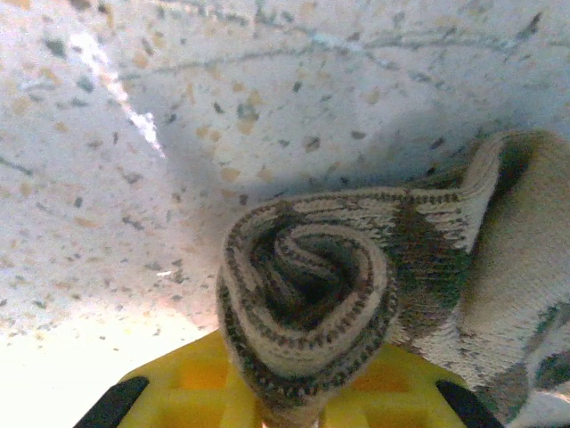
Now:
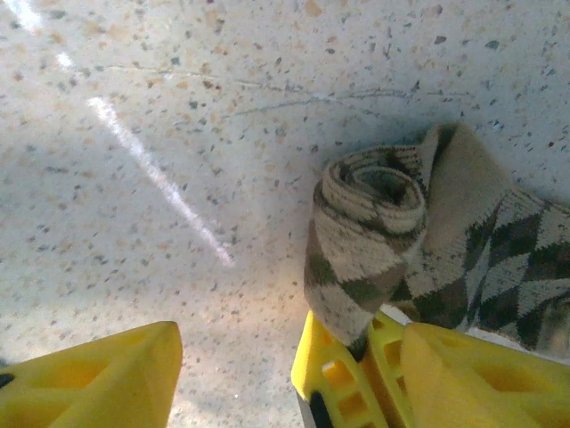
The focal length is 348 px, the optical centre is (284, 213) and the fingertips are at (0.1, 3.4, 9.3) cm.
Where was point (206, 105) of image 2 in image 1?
[84, 50]
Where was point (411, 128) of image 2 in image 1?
[499, 113]
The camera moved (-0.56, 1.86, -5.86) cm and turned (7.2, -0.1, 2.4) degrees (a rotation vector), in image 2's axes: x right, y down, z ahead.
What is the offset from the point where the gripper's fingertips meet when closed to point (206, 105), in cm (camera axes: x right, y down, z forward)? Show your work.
Match in image 1: (84, 50)
Lens distortion: small
With the camera's turn undone = (84, 50) rotated by (-7.2, 0.1, -2.4) degrees = (89, 109)
Disparity in x = 89 − 206 = -117 px
Pixels from centre = 89 − 284 = -195 px
Depth = (focal length × move right − pixels from centre × move ahead) ÷ disparity = (348 × (-0.56) − (-195) × (-5.86)) ÷ (-117) = (-194.88 − 1142.7) ÷ (-117) = -1337.58 ÷ (-117) = 11.4 cm
Right of the camera = (x − centre x) × depth ÷ focal length = (206 − 284) × 11.4 ÷ 348 = -2.6 cm
Down from the camera = (y − centre y) × depth ÷ focal length = (105 − 213) × 11.4 ÷ 348 = -3.5 cm
Offset = (right, down, depth) − fingertips = (-2.6, -3.5, 11.4) − (0.1, 3.4, 9.3) = (-2.7, -6.9, 2.1) cm
Between the fingers? no
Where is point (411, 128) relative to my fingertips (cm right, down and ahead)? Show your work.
Match in image 1: (499, 113)
Lens distortion: small
With the camera's turn undone = (499, 113) rotated by (-7.2, 0.1, -2.4) degrees = (490, 150)
Disparity in x = 490 − 411 = 79 px
Pixels from centre = 490 − 284 = 206 px
Depth = (focal length × move right − pixels from centre × move ahead) ÷ disparity = (348 × (-0.56) − 206 × (-5.86)) ÷ 79 = (-194.88 − (-1207.16)) ÷ 79 = 1012.28 ÷ 79 = 12.8 cm
Right of the camera = (x − centre x) × depth ÷ focal length = (411 − 284) × 12.8 ÷ 348 = 4.7 cm
Down from the camera = (y − centre y) × depth ÷ focal length = (128 − 213) × 12.8 ÷ 348 = -3.1 cm
Offset = (right, down, depth) − fingertips = (4.7, -3.1, 12.8) − (0.1, 3.4, 9.3) = (4.6, -6.5, 3.5) cm
Between the fingers? no
